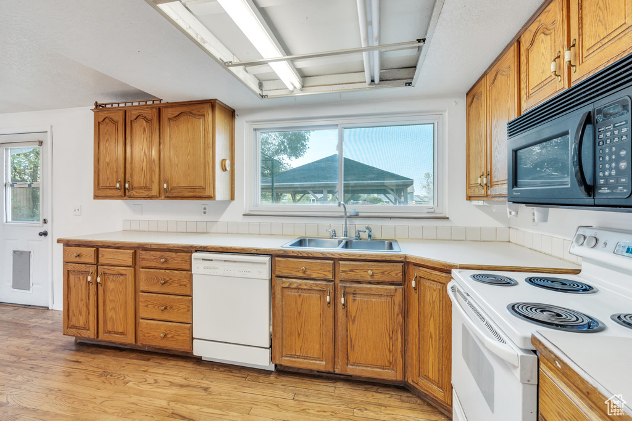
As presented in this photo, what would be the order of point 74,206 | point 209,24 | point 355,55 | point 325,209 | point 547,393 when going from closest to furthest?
point 547,393
point 209,24
point 355,55
point 325,209
point 74,206

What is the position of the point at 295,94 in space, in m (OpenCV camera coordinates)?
(-0.17, -0.96, 2.27)

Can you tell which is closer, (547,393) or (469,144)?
(547,393)

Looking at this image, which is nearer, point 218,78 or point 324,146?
point 218,78

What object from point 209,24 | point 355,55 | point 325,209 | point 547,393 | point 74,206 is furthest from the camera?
point 74,206

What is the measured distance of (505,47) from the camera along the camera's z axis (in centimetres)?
159

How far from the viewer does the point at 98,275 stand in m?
2.27

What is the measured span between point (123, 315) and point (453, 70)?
3.10m

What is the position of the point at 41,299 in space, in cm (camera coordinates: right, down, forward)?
(-321, 104, 322)

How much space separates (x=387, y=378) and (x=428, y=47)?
2.07 metres

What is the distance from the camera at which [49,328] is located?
106 inches

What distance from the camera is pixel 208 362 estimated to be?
2.13 meters

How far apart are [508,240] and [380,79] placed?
166 centimetres

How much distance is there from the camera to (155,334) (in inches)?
85.1

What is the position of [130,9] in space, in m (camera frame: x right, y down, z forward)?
(-0.87, -0.94, 1.29)

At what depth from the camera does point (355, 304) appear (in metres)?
1.83

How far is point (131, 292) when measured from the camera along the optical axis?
2211 millimetres

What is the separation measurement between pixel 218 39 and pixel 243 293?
170 centimetres

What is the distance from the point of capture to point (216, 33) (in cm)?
170

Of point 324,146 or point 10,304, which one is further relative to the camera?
point 10,304

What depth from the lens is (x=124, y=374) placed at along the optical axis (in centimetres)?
198

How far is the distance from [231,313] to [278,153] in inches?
61.2

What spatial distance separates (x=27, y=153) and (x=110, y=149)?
1608mm
